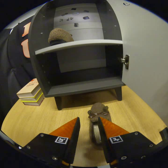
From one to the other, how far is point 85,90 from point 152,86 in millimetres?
220

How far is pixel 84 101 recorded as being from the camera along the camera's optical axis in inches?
14.81

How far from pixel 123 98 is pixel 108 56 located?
30.2cm

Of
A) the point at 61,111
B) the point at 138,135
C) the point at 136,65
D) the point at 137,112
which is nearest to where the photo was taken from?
the point at 138,135

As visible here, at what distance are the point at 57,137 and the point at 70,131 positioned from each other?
1.08 inches

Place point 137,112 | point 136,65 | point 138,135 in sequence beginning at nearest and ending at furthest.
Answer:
point 138,135 → point 136,65 → point 137,112

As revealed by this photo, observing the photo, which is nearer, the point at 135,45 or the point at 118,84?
the point at 135,45

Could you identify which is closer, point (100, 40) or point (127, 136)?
point (127, 136)

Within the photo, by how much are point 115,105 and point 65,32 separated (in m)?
0.41

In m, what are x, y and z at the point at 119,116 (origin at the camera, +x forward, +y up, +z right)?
(0.260, -0.151, 0.142)

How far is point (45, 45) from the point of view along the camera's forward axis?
28.6 cm

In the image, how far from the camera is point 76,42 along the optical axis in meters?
0.20

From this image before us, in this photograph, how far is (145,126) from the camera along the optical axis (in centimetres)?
17.2

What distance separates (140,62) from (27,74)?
0.98m

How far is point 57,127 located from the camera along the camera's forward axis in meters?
0.25

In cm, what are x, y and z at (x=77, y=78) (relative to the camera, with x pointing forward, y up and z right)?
(38.1, 3.2, -3.3)

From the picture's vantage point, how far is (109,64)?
0.45m

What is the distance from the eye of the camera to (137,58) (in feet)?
0.55

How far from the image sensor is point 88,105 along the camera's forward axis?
34.8 centimetres

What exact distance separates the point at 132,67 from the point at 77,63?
36.7 cm

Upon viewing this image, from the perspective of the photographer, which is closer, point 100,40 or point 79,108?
point 100,40

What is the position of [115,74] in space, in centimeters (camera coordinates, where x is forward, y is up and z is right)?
(36.2, 5.3, 15.6)

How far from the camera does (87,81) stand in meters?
0.34
